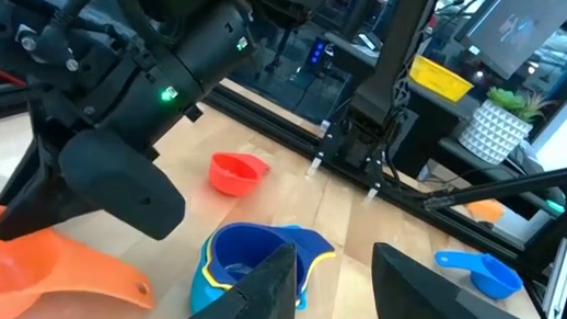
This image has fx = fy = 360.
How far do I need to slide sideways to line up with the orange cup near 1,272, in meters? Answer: Looks like 0.196 m to the left.
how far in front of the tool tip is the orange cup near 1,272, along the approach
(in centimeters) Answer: Approx. 9.1 cm.
